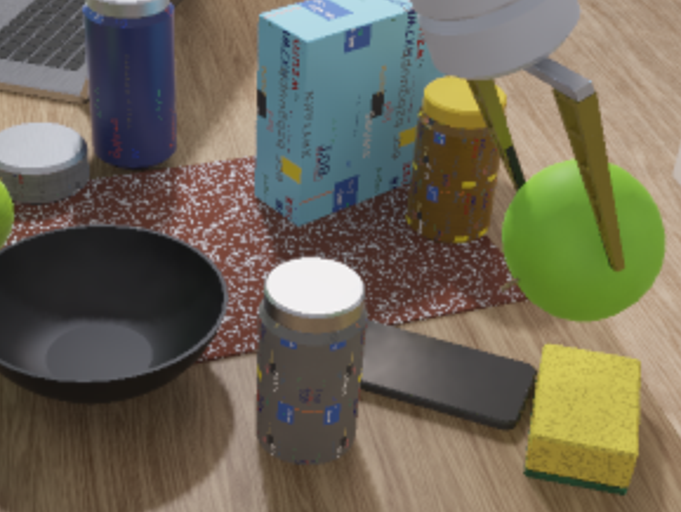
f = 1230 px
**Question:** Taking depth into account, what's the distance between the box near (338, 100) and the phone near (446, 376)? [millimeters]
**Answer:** 250 mm

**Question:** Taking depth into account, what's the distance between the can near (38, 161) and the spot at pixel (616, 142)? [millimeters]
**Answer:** 1649 mm

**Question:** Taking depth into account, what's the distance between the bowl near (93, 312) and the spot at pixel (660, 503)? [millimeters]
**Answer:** 416 mm

